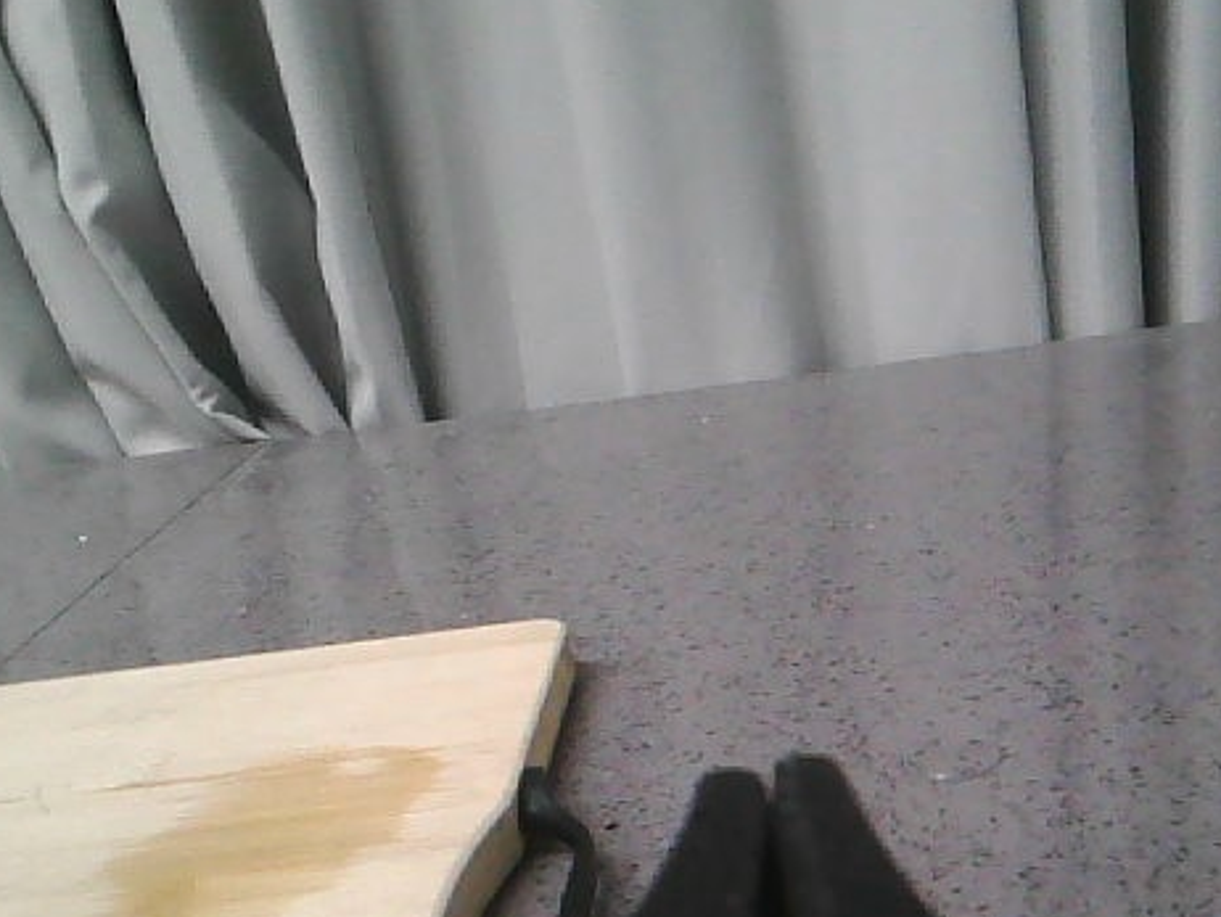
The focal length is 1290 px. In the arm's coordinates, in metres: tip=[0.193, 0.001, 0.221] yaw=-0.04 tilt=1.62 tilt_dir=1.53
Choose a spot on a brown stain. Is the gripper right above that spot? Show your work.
Brown stain: at (278, 831)
Going straight down, the gripper lands: below the image
Offset right in the image ≈ -0.133 m
Offset up in the image ≈ 0.166 m
Image right, in the arm's axes = (cos(yaw), sin(yaw)) = (cos(-0.04), sin(-0.04)) = (0.999, -0.040)
Image up, in the arm's axes = (-sin(yaw), cos(yaw)) = (0.040, 0.999)
Move = offset right · image right + offset up · image up = -0.133 · (0.999, -0.040) + 0.166 · (0.040, 0.999) = (-0.126, 0.171) m
Target = tip + move = (0.193, 0.001) + (-0.126, 0.171) = (0.067, 0.172) m
Length of the move = √((-0.126)² + 0.171²) = 0.212 m
Lined up (within 0.02 m)? 0.212 ≥ 0.02, so no
